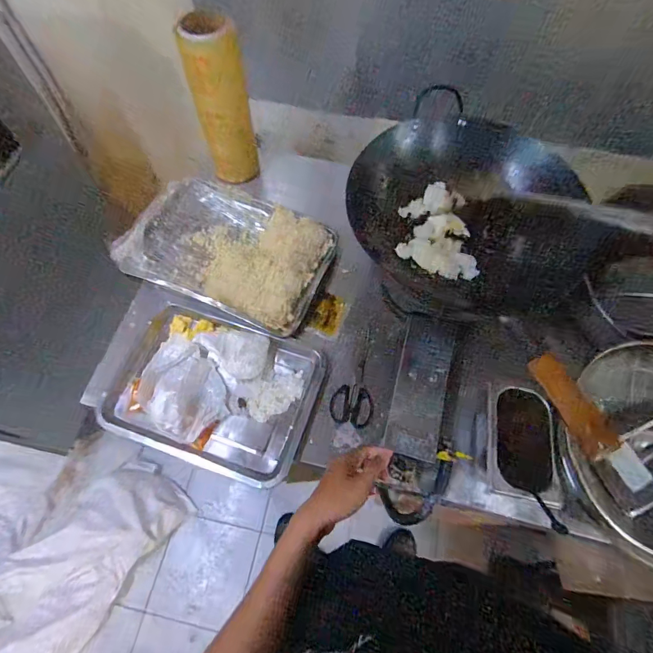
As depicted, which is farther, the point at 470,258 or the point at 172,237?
the point at 172,237

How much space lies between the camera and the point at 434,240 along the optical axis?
2.350ft

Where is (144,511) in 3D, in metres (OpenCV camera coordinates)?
(-0.626, 0.636, 1.376)

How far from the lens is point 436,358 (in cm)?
67.1

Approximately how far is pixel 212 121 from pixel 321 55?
417 mm

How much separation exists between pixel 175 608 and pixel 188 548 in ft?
0.655

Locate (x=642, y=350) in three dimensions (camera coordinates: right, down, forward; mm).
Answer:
(500, 38, 633)

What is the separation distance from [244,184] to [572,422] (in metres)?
0.827

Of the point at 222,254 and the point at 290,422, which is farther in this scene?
the point at 222,254

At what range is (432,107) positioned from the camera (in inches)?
28.33

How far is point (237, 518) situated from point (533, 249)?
134.9 cm

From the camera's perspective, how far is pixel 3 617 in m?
1.116

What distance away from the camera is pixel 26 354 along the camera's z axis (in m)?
1.229

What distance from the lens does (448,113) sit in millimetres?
716

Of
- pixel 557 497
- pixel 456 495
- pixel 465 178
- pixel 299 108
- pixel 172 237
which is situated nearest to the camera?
pixel 557 497

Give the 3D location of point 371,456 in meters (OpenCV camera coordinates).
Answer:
(0.061, 0.177, 0.543)

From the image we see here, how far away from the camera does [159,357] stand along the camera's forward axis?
71.5cm

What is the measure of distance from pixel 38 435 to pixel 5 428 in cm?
9.2

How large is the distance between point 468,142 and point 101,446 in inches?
56.07

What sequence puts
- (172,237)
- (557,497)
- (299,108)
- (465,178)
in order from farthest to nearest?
(299,108), (172,237), (465,178), (557,497)

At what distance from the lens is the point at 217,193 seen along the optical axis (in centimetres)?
91.3

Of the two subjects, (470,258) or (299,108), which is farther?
(299,108)

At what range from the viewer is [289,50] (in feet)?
3.366
